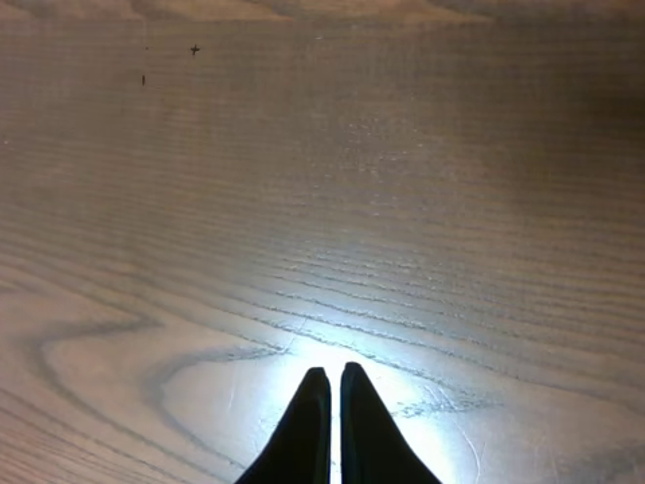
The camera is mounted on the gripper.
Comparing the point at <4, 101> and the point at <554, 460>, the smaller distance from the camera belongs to the point at <554, 460>.
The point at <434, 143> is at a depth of 211 millimetres.
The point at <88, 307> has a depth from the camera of 280 millimetres.
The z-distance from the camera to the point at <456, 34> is 206 millimetres.
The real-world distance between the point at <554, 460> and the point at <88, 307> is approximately 276 millimetres.
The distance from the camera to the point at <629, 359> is 189 millimetres.
